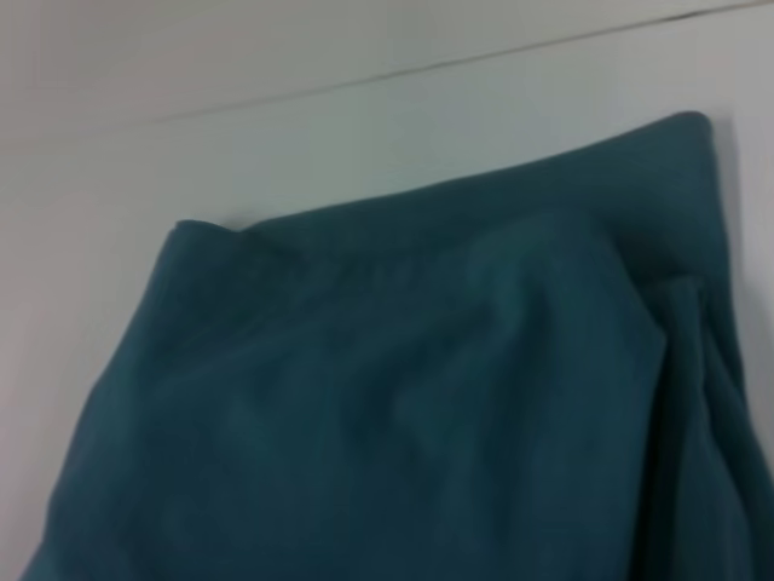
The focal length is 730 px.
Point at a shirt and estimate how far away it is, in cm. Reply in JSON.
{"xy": [398, 398], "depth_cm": 24.8}
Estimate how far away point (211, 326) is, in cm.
31.7
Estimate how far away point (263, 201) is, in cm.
38.8
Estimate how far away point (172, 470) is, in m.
0.262
